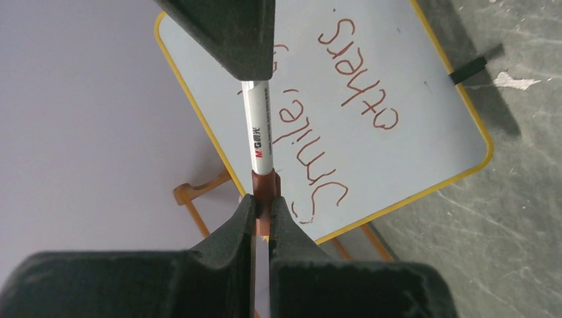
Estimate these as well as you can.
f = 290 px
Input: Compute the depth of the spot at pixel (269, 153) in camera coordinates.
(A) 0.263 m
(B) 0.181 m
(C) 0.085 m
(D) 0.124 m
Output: D
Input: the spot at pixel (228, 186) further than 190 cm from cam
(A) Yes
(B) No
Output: B
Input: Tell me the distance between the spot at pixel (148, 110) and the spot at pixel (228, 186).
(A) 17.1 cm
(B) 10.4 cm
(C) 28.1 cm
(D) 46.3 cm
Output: C
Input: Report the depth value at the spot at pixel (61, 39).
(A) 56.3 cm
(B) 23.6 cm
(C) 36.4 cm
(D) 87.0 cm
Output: A
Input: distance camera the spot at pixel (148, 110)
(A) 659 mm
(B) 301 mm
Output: A
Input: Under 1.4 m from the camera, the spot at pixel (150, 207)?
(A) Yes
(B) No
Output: A
